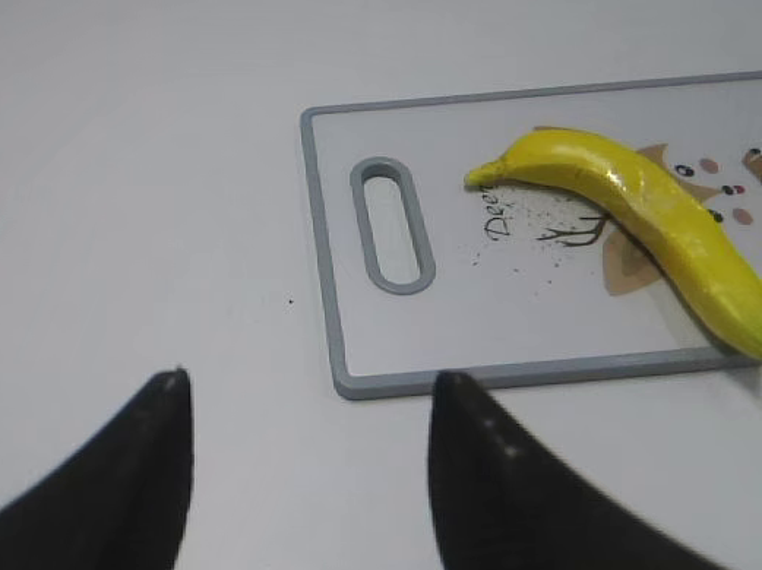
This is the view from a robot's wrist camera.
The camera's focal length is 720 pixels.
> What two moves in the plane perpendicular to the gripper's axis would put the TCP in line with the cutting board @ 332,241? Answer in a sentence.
Go 0.7 in right and 3.3 in down.
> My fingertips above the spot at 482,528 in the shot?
Yes.
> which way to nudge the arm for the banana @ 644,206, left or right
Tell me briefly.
My answer: right.
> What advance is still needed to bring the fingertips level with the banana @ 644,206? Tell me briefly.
Around 11.3 in to go.
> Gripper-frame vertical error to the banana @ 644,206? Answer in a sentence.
The gripper should go 2.2 in down.
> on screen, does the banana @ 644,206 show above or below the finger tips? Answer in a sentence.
In the picture, the banana @ 644,206 is above the finger tips.
